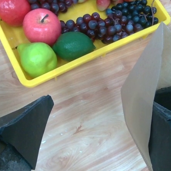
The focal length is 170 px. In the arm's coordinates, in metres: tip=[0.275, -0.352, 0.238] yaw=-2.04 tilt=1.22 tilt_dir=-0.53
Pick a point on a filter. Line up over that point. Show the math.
Filter: at (156, 67)
Going straight down, the gripper lands at: (77, 121)
Error right in the picture ~ 0.039 m
Error up in the picture ~ 0.016 m
Picture right, in the arm's axes = (cos(yaw), sin(yaw)) = (cos(-2.04), sin(-2.04)) = (-0.452, -0.892)
Picture up, in the arm's axes = (-sin(yaw), cos(yaw)) = (0.892, -0.452)
Move = error right * picture right + error up * picture up = 0.039 * (-0.452, -0.892) + 0.016 * (0.892, -0.452) = (-0.003, -0.042) m
New position = tip + move = (0.275, -0.352) + (-0.003, -0.042) = (0.272, -0.394) m
Length of the move = sqrt((-0.003)**2 + (-0.042)**2) = 0.042 m
Lined up before moving (within 0.02 m)? 0.042 >= 0.02, so no
